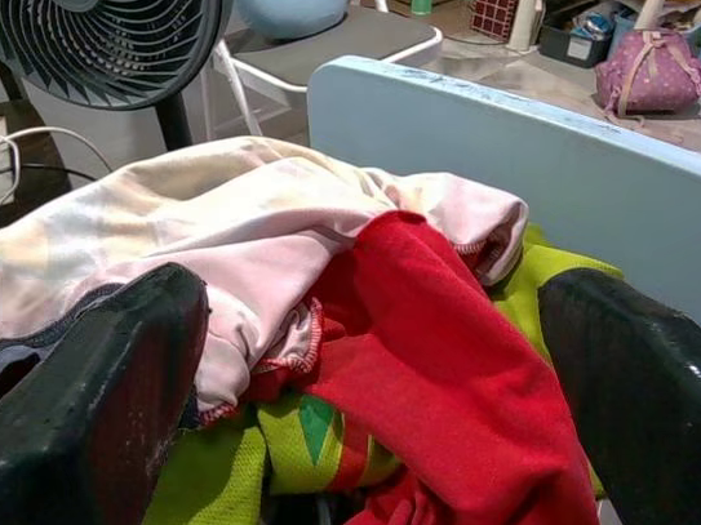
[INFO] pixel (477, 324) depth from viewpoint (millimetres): 237
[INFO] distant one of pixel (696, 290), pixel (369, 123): pixel (369, 123)
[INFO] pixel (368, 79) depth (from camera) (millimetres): 433
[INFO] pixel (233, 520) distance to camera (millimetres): 203
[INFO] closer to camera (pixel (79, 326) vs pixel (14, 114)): pixel (79, 326)
